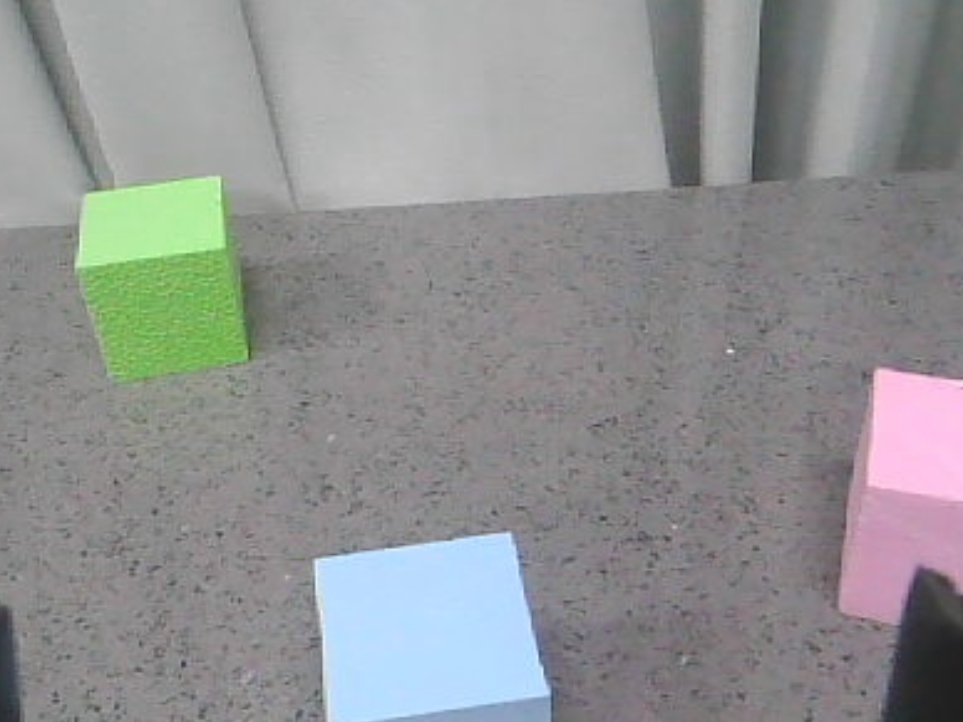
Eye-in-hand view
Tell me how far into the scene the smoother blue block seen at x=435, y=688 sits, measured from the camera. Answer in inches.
roughly 12.6 in

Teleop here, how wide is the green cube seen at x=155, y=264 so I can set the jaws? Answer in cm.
roughly 6.2 cm

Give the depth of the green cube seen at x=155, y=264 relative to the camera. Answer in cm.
roughly 49.5 cm

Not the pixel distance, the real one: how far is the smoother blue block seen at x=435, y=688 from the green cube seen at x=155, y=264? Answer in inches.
roughly 9.7 in

